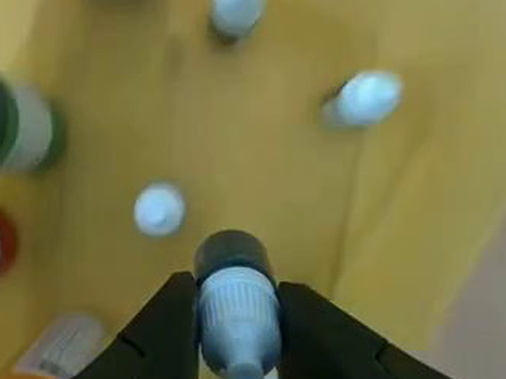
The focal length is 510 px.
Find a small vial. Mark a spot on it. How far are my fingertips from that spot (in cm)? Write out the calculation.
Where the fingertips would meet: pixel (243, 299), depth ≈ 11.0 cm
Small vial: pixel (365, 103), depth ≈ 17.3 cm
Ahead = object depth - fingertip depth = 17.3 - 11.0 = 6.3 cm
Right of the fingertips ≈ 4.7 cm
Down from the fingertips ≈ -5.6 cm
Distance = √(ahead² + right² + down²) = √(6.3² + 4.7² + (-5.6)²) = 9.7 cm
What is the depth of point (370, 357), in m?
0.070
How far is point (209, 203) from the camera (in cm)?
21.6
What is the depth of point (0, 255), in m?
0.196
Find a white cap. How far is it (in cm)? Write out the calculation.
Pixel: (157, 211)
Opposite edges: (159, 183), (159, 235)
Span in the image = 235 - 183 = 52 px
Physical span ≈ 1.9 cm
Distance = focal length · physical span / span in the image = 510 · 1.9 / 52 = 18.6 cm
